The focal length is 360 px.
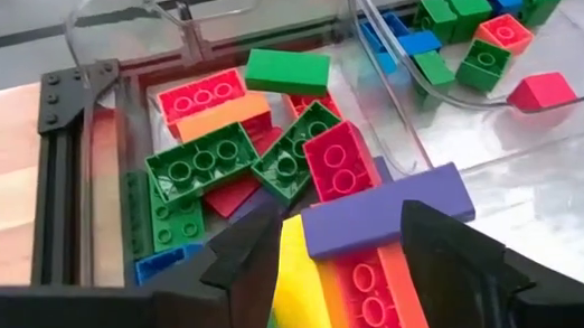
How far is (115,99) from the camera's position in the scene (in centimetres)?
28.8

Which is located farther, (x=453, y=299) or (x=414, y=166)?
(x=414, y=166)

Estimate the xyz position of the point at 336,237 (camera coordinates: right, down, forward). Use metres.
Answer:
(0.021, 0.035, 0.172)

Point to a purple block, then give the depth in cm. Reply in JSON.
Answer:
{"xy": [385, 213], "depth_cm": 16.5}

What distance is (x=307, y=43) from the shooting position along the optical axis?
1.045ft

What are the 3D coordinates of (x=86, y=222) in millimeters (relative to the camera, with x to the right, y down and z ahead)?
(-144, 41, 255)

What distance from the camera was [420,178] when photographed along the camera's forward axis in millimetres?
163

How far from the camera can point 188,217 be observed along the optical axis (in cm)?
23.5

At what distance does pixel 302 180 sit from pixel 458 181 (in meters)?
0.098

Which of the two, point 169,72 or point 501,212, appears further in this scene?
point 169,72

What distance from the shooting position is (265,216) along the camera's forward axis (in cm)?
9.1

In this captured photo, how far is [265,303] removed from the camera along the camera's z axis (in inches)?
3.47

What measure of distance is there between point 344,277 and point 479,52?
22.5 cm

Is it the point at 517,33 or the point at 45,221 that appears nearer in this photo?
the point at 45,221

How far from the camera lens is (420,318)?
0.547 ft

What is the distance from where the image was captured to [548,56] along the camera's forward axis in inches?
12.54

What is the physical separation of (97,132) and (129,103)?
3.3 cm

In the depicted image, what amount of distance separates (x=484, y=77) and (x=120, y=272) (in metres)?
0.300
